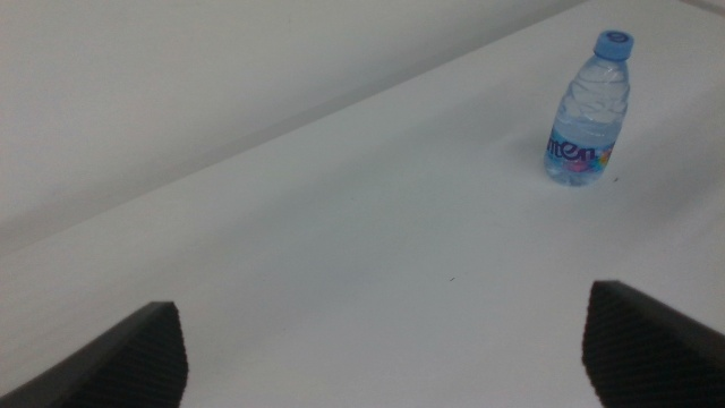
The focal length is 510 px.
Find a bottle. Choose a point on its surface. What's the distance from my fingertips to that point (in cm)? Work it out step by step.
Where the fingertips would meet: pixel (384, 329), depth ≈ 11.9 cm
Bottle: pixel (586, 111), depth ≈ 49.7 cm
Forward = object depth - fingertip depth = 49.7 - 11.9 = 37.8 cm
Right of the fingertips ≈ 20.7 cm
Down from the fingertips ≈ -12.0 cm
Straight-line distance = sqrt(forward^2 + right^2 + down^2) = sqrt(37.8^2 + 20.7^2 + (-12.0)^2) = 44.7 cm
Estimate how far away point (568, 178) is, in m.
0.550
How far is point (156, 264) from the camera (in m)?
0.516
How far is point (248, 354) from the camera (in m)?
0.444
